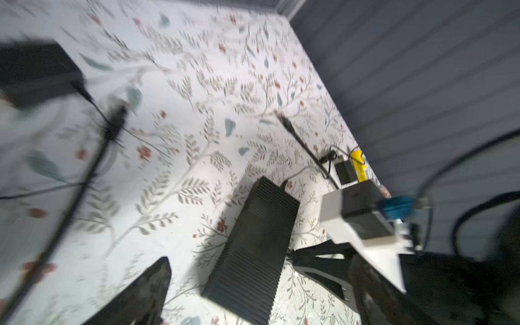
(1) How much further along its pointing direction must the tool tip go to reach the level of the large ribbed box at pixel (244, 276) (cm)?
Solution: Roughly 5.5 centimeters.
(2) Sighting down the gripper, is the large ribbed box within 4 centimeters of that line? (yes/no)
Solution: no
